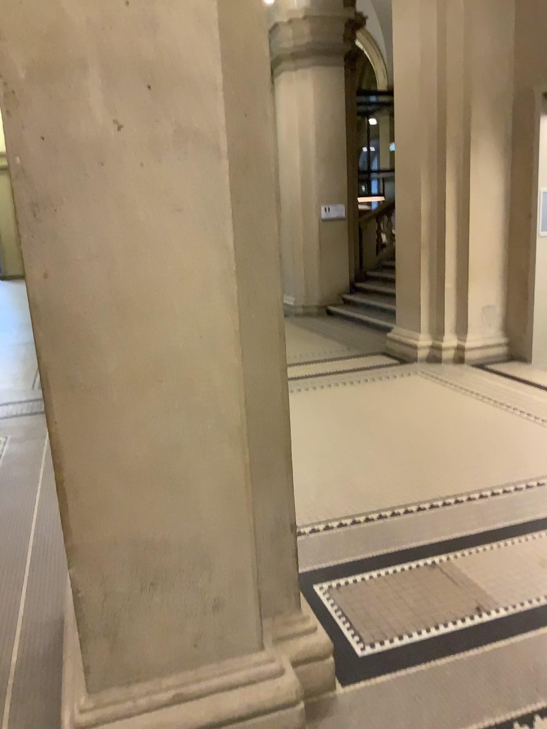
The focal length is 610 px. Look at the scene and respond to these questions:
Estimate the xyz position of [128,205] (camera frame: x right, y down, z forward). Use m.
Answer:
(-0.37, -0.39, 1.54)

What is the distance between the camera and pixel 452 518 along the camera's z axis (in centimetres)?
326

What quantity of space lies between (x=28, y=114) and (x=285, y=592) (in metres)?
1.66

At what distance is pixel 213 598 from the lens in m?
1.84

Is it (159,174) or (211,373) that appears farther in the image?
(211,373)

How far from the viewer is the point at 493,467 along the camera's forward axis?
12.8 feet

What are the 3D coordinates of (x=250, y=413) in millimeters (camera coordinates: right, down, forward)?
(-66, 174, 1868)

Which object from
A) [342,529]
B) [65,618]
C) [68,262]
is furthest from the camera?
[342,529]

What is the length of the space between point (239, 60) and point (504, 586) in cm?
232

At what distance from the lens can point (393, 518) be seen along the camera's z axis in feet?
10.7

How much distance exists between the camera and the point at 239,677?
1.87 meters

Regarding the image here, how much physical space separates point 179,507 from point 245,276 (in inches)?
27.8

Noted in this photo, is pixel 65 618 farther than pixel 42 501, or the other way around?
pixel 42 501

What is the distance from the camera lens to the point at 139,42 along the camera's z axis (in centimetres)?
148

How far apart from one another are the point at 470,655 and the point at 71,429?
65.8 inches

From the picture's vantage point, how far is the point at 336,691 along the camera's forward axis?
2.07 meters

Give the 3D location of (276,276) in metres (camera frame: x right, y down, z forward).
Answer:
(0.01, -0.25, 1.86)

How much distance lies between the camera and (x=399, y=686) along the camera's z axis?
2.10 m

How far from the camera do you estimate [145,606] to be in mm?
1770

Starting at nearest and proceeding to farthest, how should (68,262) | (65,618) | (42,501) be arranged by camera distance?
1. (68,262)
2. (65,618)
3. (42,501)

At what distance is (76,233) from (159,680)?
1318mm

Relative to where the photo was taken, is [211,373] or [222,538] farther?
[222,538]

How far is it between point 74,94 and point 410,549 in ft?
8.00
